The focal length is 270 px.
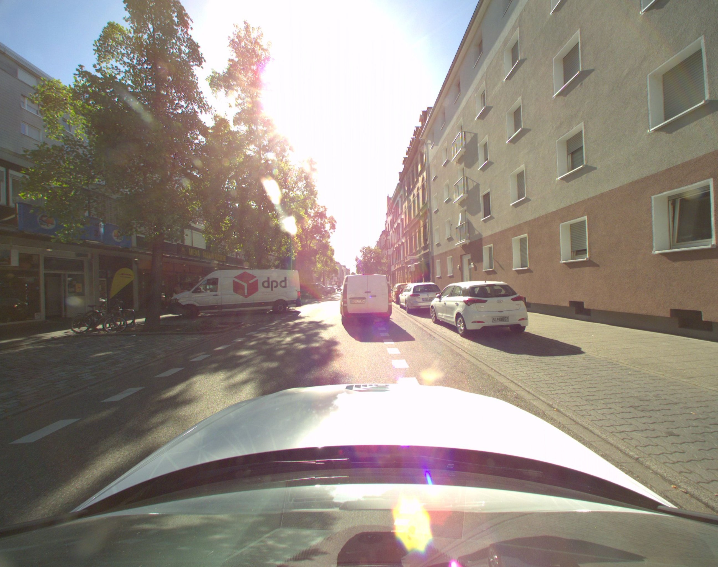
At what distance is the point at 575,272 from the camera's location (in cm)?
864

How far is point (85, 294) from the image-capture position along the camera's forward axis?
46.9 feet

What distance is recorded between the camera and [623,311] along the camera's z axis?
722cm

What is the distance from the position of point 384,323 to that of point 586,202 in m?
7.40

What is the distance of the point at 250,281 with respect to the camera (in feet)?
48.9

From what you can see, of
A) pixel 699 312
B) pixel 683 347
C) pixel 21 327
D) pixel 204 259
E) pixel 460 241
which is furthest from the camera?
pixel 204 259

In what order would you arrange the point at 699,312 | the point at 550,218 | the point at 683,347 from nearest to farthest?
the point at 683,347 < the point at 699,312 < the point at 550,218

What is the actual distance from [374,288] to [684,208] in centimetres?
816

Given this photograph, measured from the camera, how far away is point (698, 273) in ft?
18.2

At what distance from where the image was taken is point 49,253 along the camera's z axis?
40.5ft

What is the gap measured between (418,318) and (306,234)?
3729 centimetres

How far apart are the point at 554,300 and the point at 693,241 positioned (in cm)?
401

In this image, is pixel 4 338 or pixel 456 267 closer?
pixel 4 338

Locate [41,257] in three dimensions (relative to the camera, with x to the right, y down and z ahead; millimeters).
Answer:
(-14465, -1060, 12050)

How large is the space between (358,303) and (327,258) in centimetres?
4269

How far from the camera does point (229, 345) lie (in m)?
7.27

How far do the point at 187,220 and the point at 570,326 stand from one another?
45.6ft

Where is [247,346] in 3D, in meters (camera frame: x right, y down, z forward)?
(-3.03, 1.66, 7.00)

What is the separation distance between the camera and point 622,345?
5.49 metres

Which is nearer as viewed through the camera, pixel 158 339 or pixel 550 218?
pixel 158 339

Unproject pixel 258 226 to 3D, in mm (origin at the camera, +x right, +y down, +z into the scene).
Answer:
(-6563, -3423, 16781)

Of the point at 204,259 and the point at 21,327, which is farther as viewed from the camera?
the point at 204,259

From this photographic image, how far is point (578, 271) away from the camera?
335 inches
